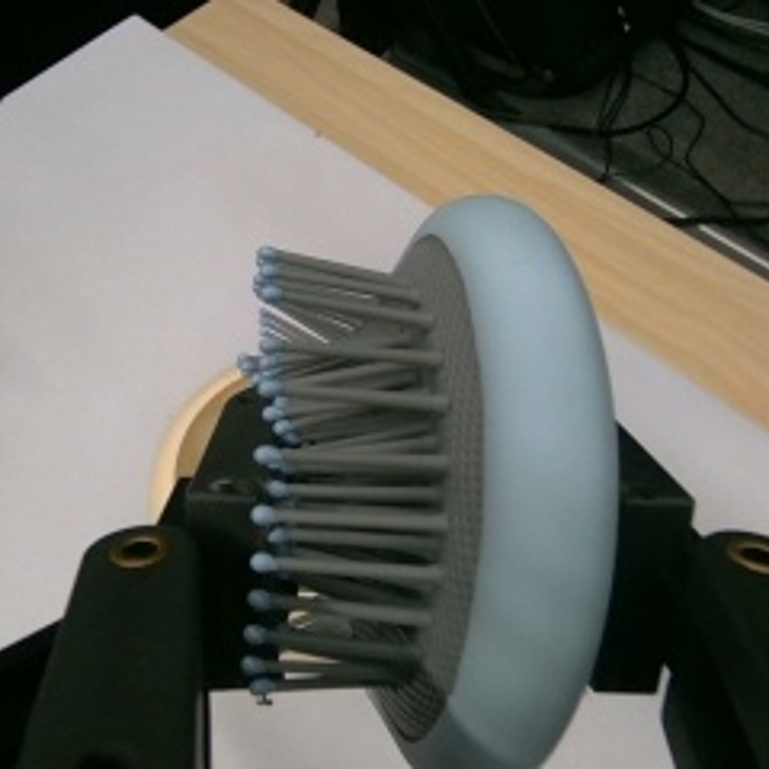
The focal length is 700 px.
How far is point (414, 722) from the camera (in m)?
0.076
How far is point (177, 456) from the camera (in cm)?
23.6
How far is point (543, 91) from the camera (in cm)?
139.9
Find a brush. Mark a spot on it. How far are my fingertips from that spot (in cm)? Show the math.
Where the fingertips would meet: pixel (390, 425), depth ~ 11.2 cm
Brush: pixel (434, 517), depth ~ 7.4 cm
Forward = object depth - fingertip depth = 7.4 - 11.2 = -3.8 cm
Right of the fingertips ~ 0.2 cm
Down from the fingertips ~ 0.7 cm
Total distance = sqrt(forward**2 + right**2 + down**2) = sqrt((-3.8)**2 + 0.2**2 + 0.7**2) = 3.9 cm
